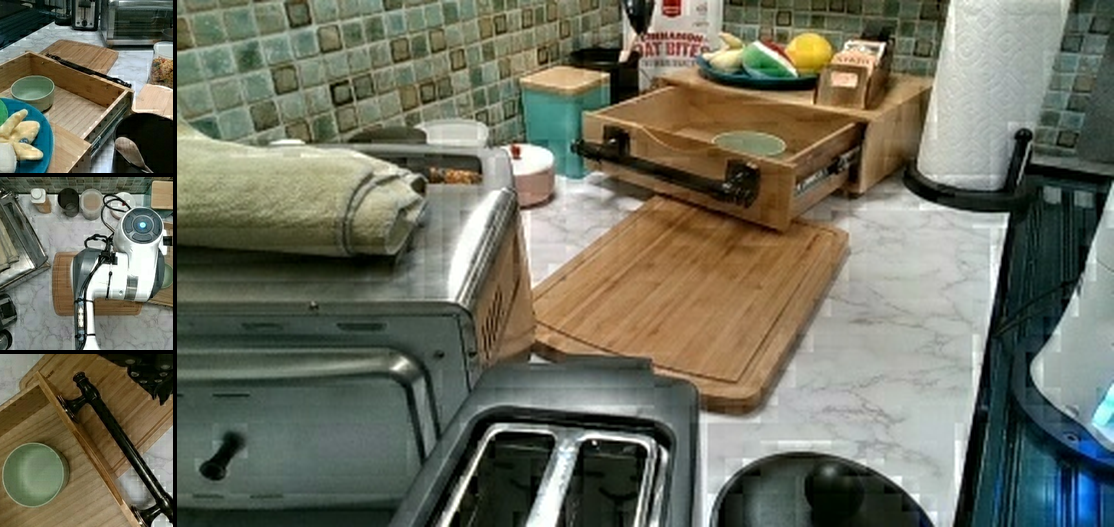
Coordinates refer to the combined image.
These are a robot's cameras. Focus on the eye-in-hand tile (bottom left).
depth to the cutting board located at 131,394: 46 centimetres.
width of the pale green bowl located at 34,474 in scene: 12 centimetres.
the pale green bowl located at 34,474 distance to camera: 44 centimetres.
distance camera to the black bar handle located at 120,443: 38 centimetres.
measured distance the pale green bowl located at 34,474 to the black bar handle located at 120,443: 19 centimetres.
